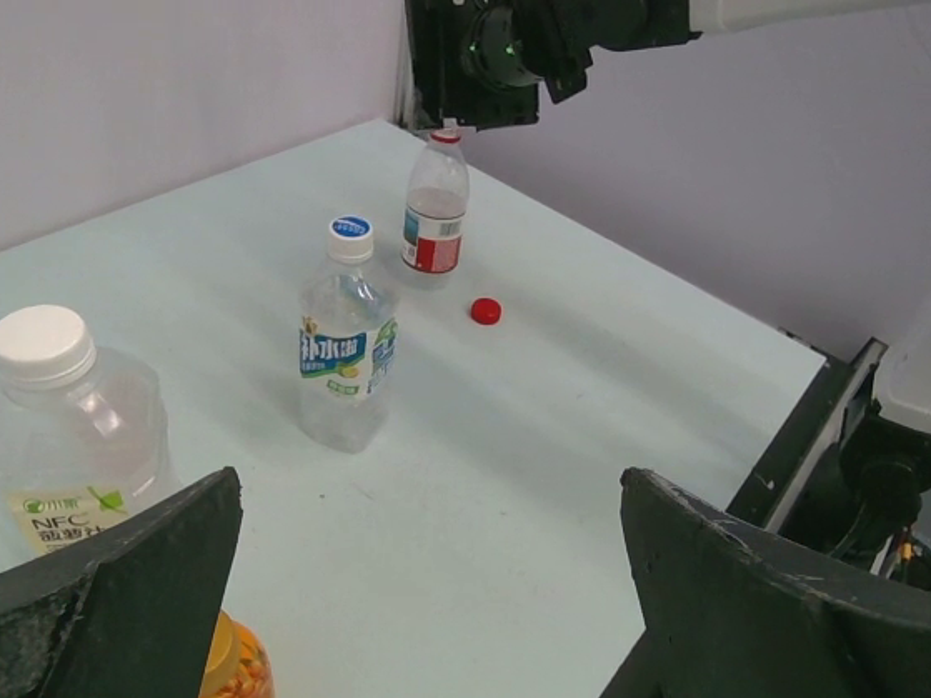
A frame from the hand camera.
Q1. If the small bottle seen at column 352, row 300 were nudged slightly to the left from the camera's view, would the small bottle seen at column 352, row 300 and the large bottle seen at column 74, row 442 end up further apart or closer together?
A1. Closer together

Q2. To approach the large bottle seen at column 74, row 442 from the side away from the red cap seen at column 485, row 312, do I come in from the left or right, in the camera view?
A2. Left

Q3. If a function returns true when its first argument is nearer the camera, does `check(the large bottle seen at column 74, row 442, the small bottle seen at column 352, row 300)` return true?
A3. Yes

